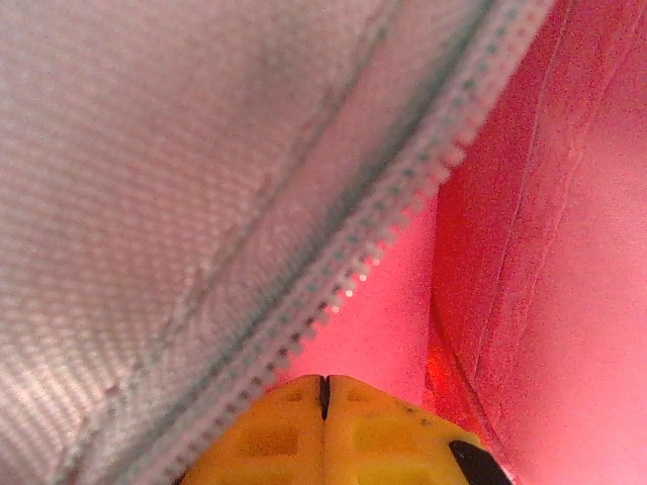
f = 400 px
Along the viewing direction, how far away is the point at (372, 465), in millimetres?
Roughly 58 millimetres.
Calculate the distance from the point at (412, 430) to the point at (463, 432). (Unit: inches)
Roughly 0.3 inches.
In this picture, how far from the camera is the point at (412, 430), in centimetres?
Roughly 6.8 centimetres.
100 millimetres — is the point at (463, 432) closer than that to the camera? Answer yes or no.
Yes.
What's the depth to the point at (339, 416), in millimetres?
Roughly 70 millimetres.
